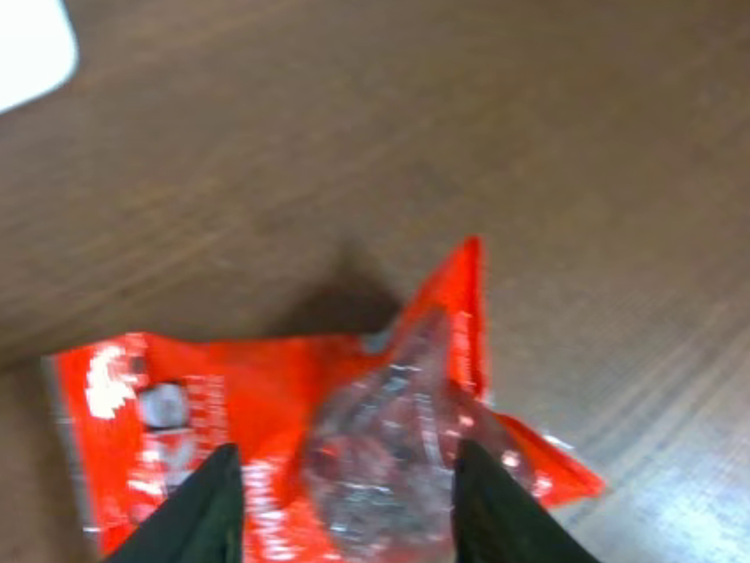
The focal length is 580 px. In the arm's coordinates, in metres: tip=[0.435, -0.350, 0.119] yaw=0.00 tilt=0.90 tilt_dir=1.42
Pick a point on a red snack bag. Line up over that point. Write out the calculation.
Red snack bag: pixel (345, 410)
Spot straight below the gripper: (296, 496)
Offset right in the picture ≈ 0.013 m
Offset up in the picture ≈ 0.025 m
Picture right, in the arm's axes = (cos(yaw), sin(yaw)) = (cos(0.00), sin(0.00)) = (1.000, 0.000)
Picture up, in the arm's axes = (-sin(yaw), cos(yaw)) = (0.000, 1.000)
Move = offset right × picture right + offset up × picture up = 0.013 × (1.000, 0.000) + 0.025 × (0.000, 1.000) = (0.013, 0.025) m
Goal = tip + move = (0.435, -0.350) + (0.013, 0.025) = (0.448, -0.325) m
Length of the move = √(0.013² + 0.025²) = 0.028 m
Lined up to begin with (within 0.02 m)? 0.028 ≥ 0.02, so no
